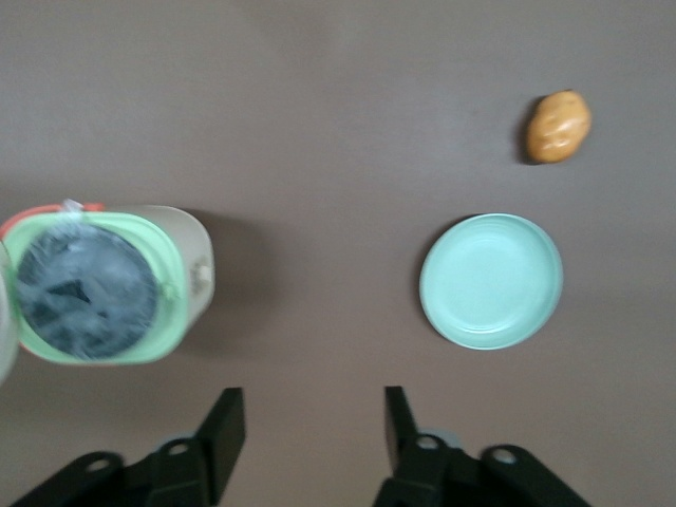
- Tell me how far into the scene the surface at (193, 150) sits, measured from the camera. In millimetres, please.
= 549
- At which pixel can you see the plate, and how far away, in millimetres?
= (492, 280), 587 millimetres
- Identify whichever of the surface at (509, 483) and the surface at (530, 260) lies farther from the camera.
= surface at (530, 260)
